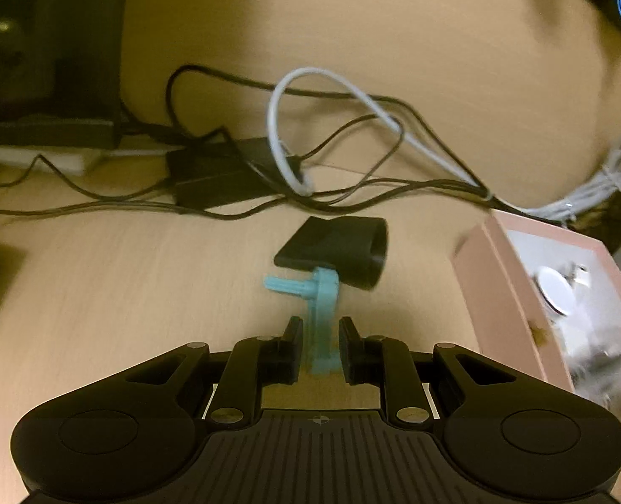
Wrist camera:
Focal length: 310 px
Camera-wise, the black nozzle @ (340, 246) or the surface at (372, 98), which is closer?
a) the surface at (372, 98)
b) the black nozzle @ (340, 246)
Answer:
b
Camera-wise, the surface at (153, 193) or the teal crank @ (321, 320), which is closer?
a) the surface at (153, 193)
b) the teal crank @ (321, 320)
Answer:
b
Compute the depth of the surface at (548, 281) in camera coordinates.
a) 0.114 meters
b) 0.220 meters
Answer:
b
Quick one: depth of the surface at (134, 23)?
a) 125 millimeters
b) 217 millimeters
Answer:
b
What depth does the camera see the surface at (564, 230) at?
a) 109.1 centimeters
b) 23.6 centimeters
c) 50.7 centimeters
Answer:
b
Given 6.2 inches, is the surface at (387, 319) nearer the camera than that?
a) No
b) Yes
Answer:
a
